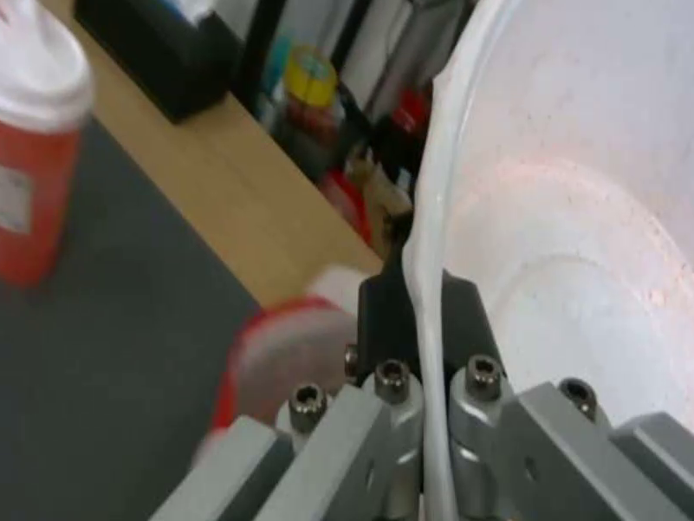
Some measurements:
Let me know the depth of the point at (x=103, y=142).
60.5 centimeters
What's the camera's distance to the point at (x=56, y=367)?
45.1 centimeters
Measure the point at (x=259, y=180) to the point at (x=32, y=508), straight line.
45.4 centimeters
